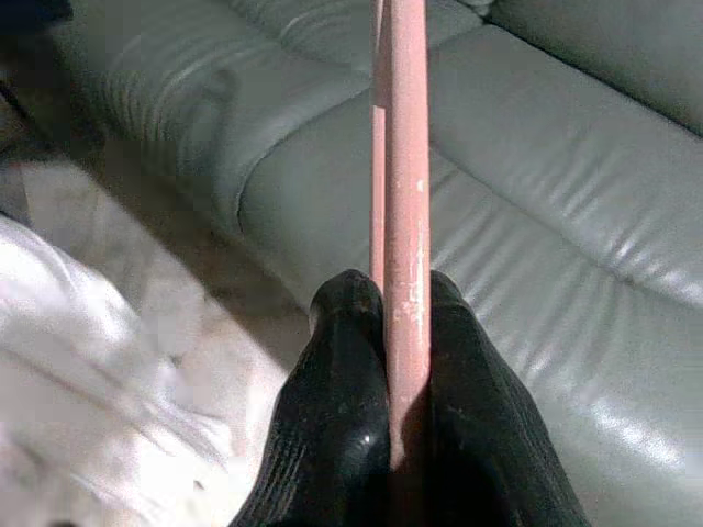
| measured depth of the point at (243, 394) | 0.81 m |
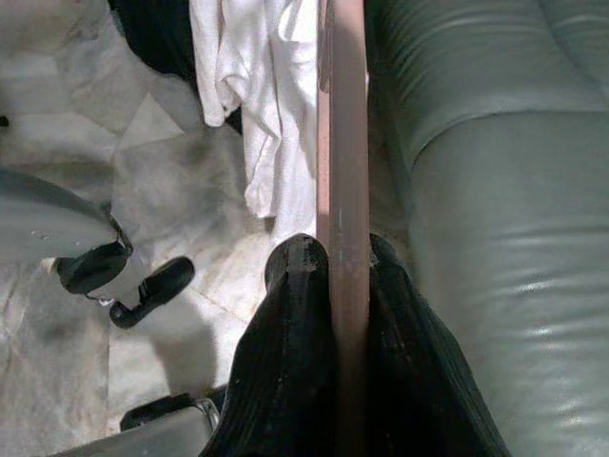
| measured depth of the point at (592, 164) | 0.47 m |
